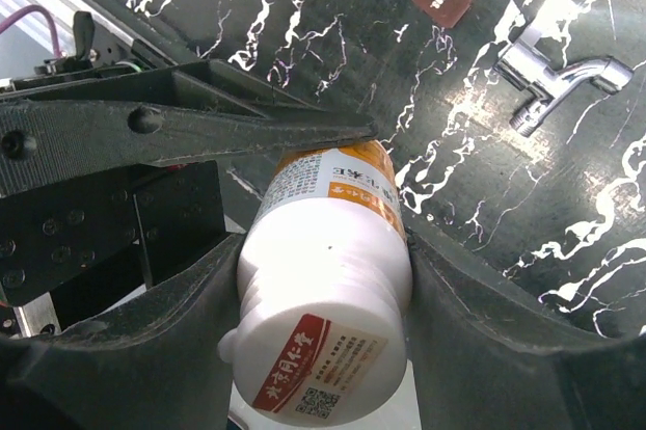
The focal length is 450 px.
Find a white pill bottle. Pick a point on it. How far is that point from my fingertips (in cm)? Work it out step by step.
Where the fingertips would meet: pixel (325, 243), depth ≈ 14.9 cm
White pill bottle: pixel (313, 349), depth ≈ 10.4 cm
Forward = object depth - fingertip depth = 10.4 - 14.9 = -4.5 cm
Right of the fingertips ≈ -0.2 cm
Down from the fingertips ≈ 1.9 cm
Total distance = √(forward² + right² + down²) = √((-4.5)² + (-0.2)² + 1.9²) = 4.9 cm
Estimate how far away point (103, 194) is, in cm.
15.5
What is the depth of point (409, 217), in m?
0.44
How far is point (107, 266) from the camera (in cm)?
17.2
